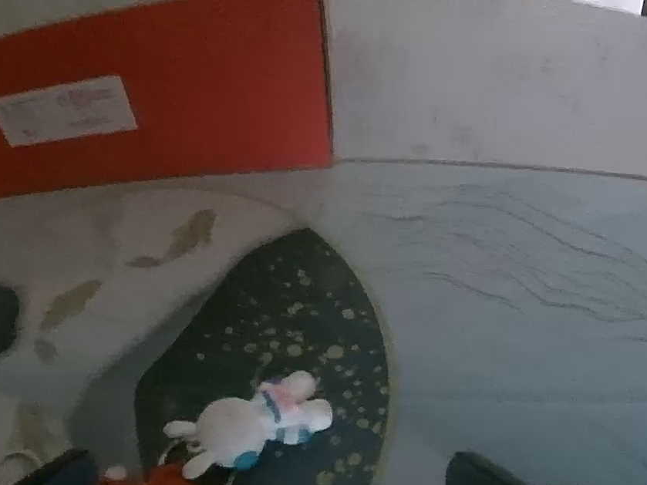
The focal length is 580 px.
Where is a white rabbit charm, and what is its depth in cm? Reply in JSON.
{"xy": [245, 426], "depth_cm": 18.9}
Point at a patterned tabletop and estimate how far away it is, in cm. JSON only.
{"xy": [557, 121], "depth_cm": 30.3}
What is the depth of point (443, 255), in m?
0.249
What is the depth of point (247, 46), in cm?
23.3
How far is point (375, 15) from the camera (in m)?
0.408
